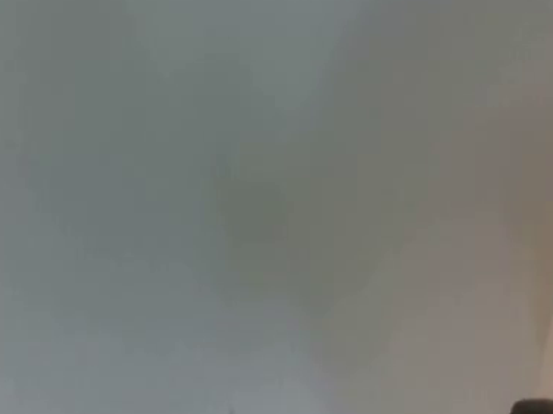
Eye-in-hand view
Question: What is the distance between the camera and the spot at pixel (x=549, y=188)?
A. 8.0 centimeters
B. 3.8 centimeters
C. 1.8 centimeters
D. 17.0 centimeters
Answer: D

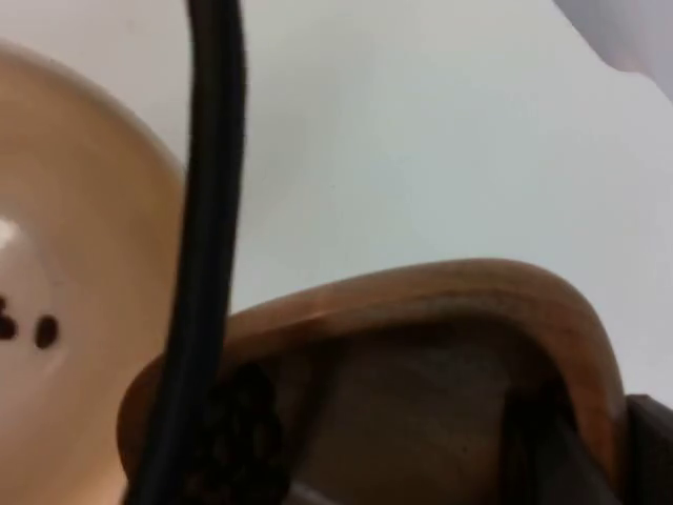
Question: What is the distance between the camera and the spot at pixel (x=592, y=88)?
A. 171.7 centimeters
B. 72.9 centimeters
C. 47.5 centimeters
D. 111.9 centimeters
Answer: C

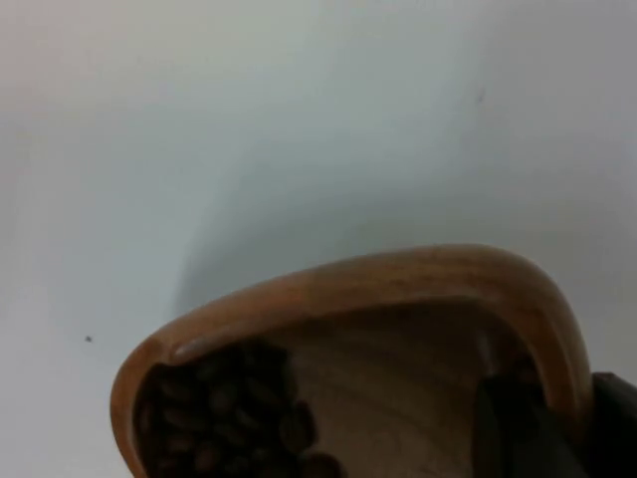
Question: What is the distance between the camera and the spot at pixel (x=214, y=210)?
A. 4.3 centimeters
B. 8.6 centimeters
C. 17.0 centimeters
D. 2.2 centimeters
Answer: C

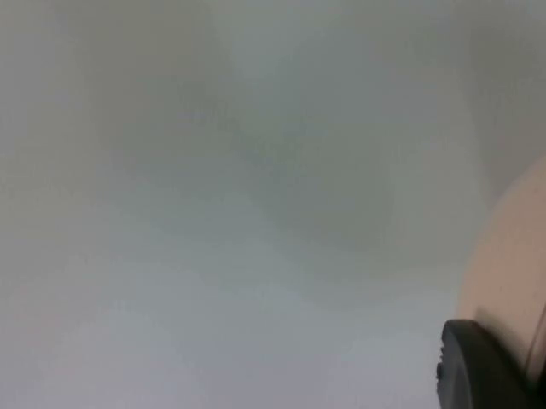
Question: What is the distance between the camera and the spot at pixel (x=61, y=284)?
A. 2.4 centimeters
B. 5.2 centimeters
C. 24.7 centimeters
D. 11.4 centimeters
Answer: C

